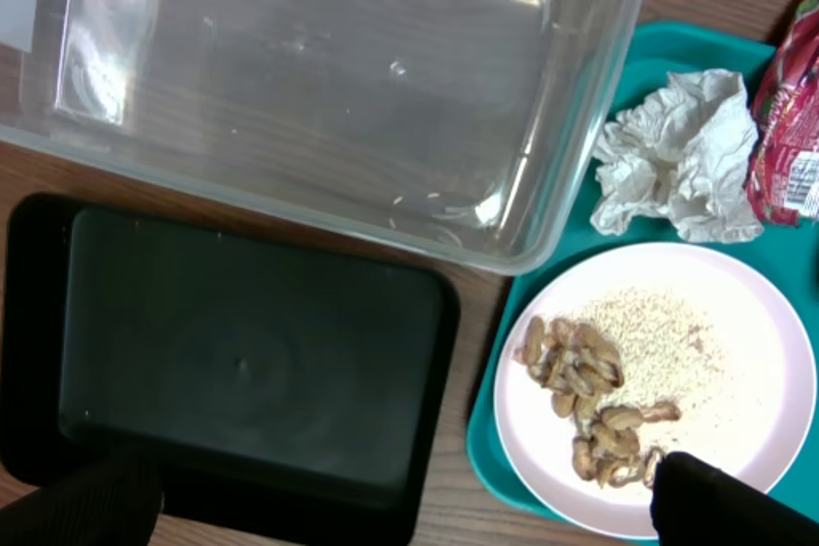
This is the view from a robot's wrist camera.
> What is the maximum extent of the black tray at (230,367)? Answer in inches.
11in
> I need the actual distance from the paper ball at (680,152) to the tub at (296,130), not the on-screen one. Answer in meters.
0.22m
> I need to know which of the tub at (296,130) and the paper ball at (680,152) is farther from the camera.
the tub
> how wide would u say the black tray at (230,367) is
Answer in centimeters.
18cm
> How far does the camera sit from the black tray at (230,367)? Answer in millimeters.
347mm
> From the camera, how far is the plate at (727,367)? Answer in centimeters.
32cm
